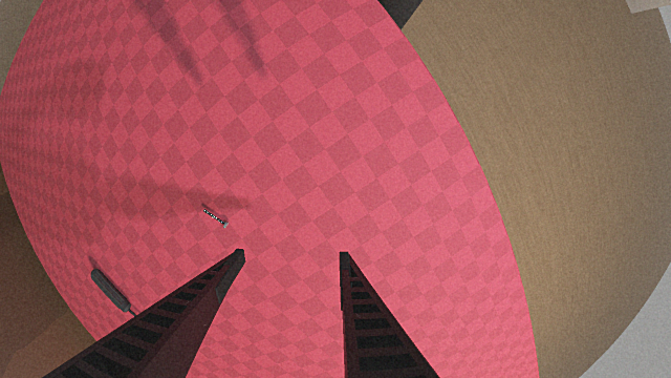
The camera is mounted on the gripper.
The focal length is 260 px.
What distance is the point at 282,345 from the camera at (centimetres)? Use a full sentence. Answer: The estimated depth of the point at 282,345 from the camera is 25.8 centimeters.
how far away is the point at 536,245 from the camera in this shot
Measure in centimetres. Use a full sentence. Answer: Measured from the camera, the point at 536,245 is 118.7 centimeters away.
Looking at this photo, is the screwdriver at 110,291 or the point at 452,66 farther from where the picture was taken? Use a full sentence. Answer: As for the screwdriver at 110,291 and the point at 452,66, the farther away is the point at 452,66.
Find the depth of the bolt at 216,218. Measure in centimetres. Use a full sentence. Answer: The camera is separated from the bolt at 216,218 by 21.7 centimeters.
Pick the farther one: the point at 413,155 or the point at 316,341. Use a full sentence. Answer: Between the point at 413,155 and the point at 316,341, the object deeper in the scene is the point at 316,341.
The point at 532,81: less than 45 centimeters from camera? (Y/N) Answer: N
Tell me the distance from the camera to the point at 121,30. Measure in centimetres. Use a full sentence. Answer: The camera sees the point at 121,30 at a depth of 17.3 centimeters.
